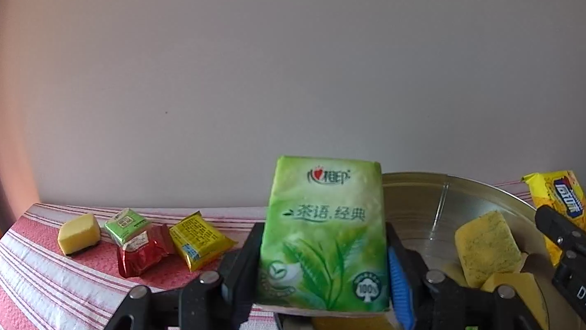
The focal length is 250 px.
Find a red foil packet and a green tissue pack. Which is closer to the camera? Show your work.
Red foil packet: at (147, 248), depth ≈ 20.1 cm
Green tissue pack: at (323, 246), depth ≈ 9.5 cm
Comparison: 9.5 < 20.1
Closer: green tissue pack
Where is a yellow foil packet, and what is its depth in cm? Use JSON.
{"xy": [200, 243], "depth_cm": 23.3}
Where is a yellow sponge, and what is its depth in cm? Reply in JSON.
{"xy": [485, 244], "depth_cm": 19.6}
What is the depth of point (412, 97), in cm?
29.9
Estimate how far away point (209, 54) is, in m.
0.253
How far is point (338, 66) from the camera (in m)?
0.276
